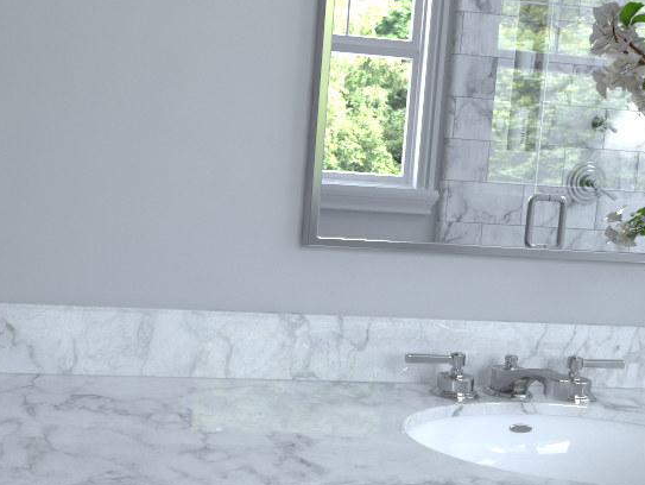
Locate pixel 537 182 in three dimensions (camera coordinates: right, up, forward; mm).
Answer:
(357, 100, 1785)

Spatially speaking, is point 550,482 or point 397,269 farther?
point 397,269

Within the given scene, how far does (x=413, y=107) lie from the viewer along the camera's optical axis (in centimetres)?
172

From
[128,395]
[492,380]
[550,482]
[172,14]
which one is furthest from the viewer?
[492,380]

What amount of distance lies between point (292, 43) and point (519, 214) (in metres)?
0.47

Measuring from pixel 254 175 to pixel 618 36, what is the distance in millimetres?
652

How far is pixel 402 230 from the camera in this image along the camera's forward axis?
173 centimetres

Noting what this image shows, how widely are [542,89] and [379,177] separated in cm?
31

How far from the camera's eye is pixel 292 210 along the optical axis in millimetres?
1711

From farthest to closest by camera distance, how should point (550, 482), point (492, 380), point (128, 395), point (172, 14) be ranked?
point (492, 380)
point (172, 14)
point (128, 395)
point (550, 482)

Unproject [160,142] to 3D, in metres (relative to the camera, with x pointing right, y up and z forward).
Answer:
(-0.25, 0.16, 1.65)

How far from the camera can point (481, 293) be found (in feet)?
5.94

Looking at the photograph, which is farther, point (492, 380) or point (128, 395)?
point (492, 380)

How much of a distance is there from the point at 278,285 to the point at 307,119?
0.27 m

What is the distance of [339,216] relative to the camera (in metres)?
1.70

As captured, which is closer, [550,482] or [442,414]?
[550,482]

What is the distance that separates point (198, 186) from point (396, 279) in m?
0.37

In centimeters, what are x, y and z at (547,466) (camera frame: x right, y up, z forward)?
(36, -36, 170)

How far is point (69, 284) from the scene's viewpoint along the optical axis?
5.35 ft

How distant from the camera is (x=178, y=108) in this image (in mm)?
1647

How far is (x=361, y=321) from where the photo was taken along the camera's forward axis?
5.71 ft

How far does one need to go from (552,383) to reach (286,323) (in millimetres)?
425

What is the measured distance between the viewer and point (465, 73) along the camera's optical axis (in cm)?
173
